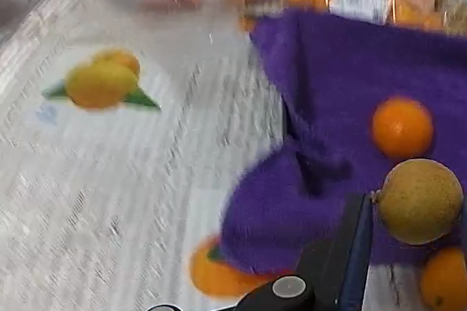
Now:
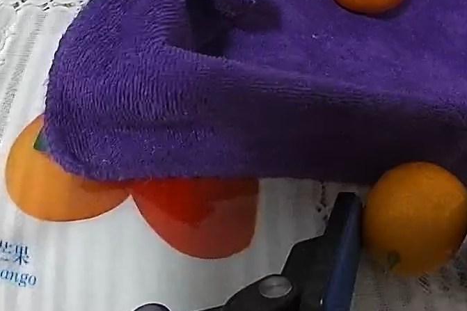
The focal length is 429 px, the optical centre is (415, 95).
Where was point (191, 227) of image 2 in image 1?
hidden
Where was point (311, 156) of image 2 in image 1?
[384, 250]
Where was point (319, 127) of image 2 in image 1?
[388, 233]
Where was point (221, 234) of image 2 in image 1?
hidden
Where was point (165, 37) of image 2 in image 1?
[297, 191]
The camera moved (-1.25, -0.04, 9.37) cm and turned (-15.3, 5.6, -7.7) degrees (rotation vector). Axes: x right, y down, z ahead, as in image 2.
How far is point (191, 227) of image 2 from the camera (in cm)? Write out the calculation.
Same point in image 1: hidden, so can't triangulate
Depth ~ 10.3 cm
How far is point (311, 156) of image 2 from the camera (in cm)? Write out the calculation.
Same point in image 1: (384, 250)
Lens distortion: too large to triangulate
Depth ~ 12.2 cm
